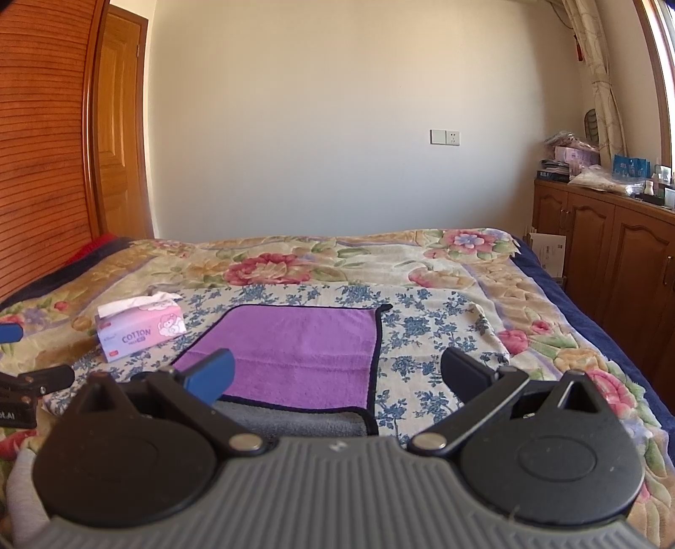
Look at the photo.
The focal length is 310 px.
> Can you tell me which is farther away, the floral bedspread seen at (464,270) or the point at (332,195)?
point at (332,195)
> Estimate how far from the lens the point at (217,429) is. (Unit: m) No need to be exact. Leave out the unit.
0.06
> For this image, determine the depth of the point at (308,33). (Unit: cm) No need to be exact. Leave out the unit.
138
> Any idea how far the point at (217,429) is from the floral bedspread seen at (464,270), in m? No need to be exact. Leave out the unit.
0.79
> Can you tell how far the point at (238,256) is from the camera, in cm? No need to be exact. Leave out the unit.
95
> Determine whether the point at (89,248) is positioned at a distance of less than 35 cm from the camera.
no
